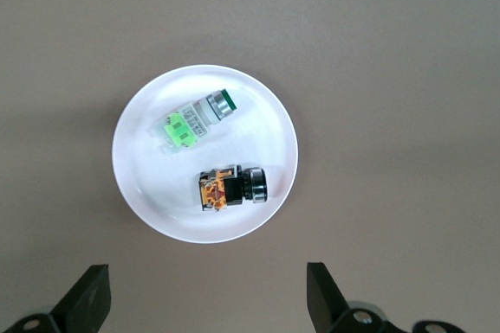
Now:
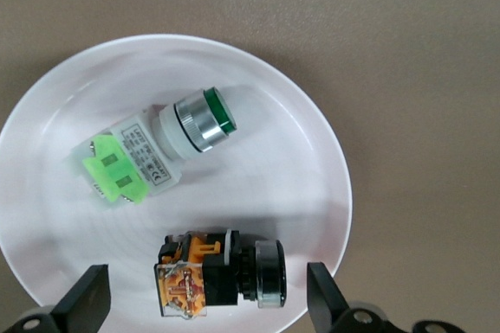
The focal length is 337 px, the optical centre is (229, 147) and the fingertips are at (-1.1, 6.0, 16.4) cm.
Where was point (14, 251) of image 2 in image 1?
[123, 182]
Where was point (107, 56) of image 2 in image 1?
[171, 77]
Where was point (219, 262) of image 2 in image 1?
[232, 177]
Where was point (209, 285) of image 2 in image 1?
[227, 189]
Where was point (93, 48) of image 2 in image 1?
[164, 74]
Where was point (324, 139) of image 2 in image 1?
[281, 113]
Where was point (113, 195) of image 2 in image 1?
[178, 143]
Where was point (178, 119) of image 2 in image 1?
[209, 104]
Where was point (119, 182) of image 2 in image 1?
[181, 136]
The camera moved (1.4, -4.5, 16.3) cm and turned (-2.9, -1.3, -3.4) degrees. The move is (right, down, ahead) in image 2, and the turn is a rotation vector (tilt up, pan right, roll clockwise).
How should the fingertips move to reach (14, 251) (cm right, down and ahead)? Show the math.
Match in image 1: (123, 182)
Lens distortion: small
With the camera's turn undone = (123, 182) rotated by (2.9, 1.3, 3.4) degrees = (130, 159)
Shift in x = 130 - 14 = 116 px
Pixels from centre = 130 - 229 = -99 px
Depth = (focal length * move right - pixels from centre * move ahead) / shift = (337 * 1.4 - (-99) * 16.3) / 116 = (471.8 - (-1613.7)) / 116 = 2085.5 / 116 = 18.0 cm
Right of the camera ≈ -11.7 cm
Down from the camera ≈ 5.6 cm
From the fingertips = (right, down, depth) - fingertips = (-11.7, 5.6, 18.0) - (-1.1, 6.0, 16.4) = (-10.6, -0.4, 1.6) cm
Between the fingers? no
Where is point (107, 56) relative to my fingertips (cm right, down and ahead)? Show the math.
Match in image 1: (171, 77)
Lens distortion: small
With the camera's turn undone = (171, 77) rotated by (2.9, 1.3, 3.4) degrees = (183, 56)
Shift in x = 183 - 107 = 76 px
Pixels from centre = 183 - 229 = -46 px
Depth = (focal length * move right - pixels from centre * move ahead) / shift = (337 * 1.4 - (-46) * 16.3) / 76 = (471.8 - (-749.8)) / 76 = 1221.6 / 76 = 16.1 cm
Right of the camera = (x - centre x) * depth / focal length = (107 - 229) * 16.1 / 337 = -5.8 cm
Down from the camera = (y - centre y) * depth / focal length = (56 - 147) * 16.1 / 337 = -4.3 cm
From the fingertips = (right, down, depth) - fingertips = (-5.8, -4.3, 16.1) - (-1.1, 6.0, 16.4) = (-4.7, -10.3, -0.3) cm
Between the fingers? no
